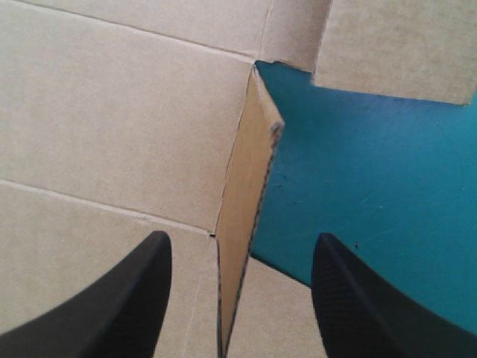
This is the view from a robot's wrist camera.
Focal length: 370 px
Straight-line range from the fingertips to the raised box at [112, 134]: 11.4 centimeters.
